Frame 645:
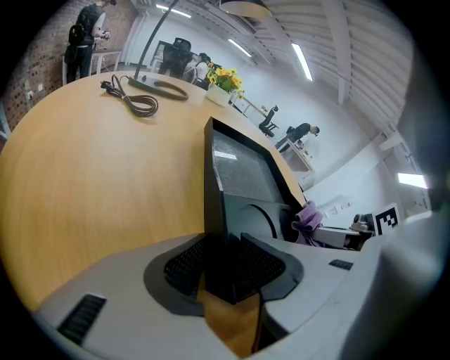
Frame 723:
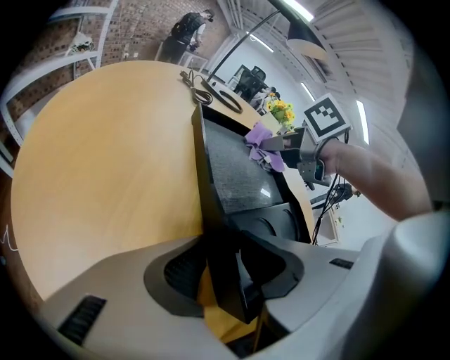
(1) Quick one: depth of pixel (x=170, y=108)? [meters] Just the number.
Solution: 0.176
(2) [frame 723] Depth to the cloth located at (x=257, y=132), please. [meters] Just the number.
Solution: 0.246
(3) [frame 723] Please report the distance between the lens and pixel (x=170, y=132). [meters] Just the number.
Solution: 0.151
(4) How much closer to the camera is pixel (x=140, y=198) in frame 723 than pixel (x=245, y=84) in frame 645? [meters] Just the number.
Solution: 3.554
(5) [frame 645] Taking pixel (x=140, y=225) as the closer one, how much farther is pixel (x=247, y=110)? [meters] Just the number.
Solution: 3.630
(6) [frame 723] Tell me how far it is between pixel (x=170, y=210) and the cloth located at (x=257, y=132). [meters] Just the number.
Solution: 0.248
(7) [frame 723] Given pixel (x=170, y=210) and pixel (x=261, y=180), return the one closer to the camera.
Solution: pixel (x=170, y=210)
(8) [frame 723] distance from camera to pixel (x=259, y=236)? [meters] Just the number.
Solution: 0.088
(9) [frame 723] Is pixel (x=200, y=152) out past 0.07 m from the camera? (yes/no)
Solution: Yes.
